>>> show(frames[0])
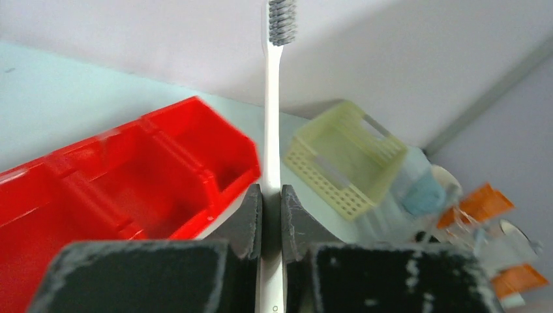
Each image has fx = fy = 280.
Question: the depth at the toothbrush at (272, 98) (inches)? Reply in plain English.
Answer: The depth of the toothbrush at (272, 98) is 4.9 inches.

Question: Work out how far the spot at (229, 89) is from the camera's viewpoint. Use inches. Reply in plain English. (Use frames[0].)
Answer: The camera is separated from the spot at (229, 89) by 26.6 inches.

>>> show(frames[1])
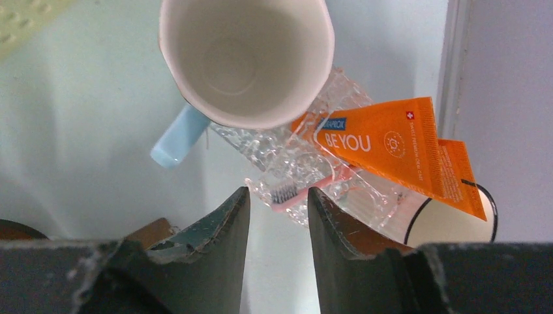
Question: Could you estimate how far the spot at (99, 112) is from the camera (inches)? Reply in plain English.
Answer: From the lens, the spot at (99, 112) is about 8.6 inches away.

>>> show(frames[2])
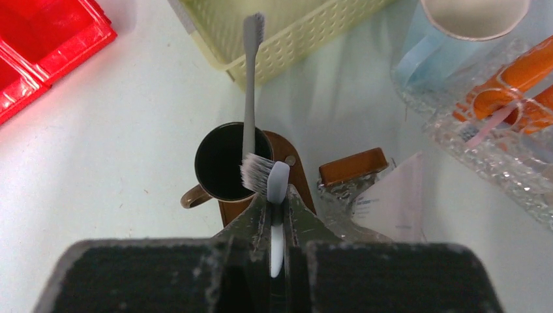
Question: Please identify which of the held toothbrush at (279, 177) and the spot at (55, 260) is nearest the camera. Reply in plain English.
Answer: In the comparison between the held toothbrush at (279, 177) and the spot at (55, 260), the closer to the camera is the held toothbrush at (279, 177).

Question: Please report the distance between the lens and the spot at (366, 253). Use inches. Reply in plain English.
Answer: Measured from the camera, the spot at (366, 253) is 1.3 inches away.

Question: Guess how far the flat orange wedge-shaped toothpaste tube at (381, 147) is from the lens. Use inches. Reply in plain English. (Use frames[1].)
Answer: The estimated depth of the flat orange wedge-shaped toothpaste tube at (381, 147) from the camera is 5.8 inches.

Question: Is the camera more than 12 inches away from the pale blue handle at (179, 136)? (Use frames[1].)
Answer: No.

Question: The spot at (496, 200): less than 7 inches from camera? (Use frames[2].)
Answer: No.

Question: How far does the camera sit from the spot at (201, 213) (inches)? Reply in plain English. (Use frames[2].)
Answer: The range from the camera to the spot at (201, 213) is 13.3 inches.

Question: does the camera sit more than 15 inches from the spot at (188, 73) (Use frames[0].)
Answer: Yes.

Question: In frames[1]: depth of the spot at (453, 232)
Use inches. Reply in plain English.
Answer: Along the camera's viewing axis, the spot at (453, 232) is 8.7 inches out.

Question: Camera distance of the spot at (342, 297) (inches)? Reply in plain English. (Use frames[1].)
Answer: Measured from the camera, the spot at (342, 297) is 2.7 inches away.

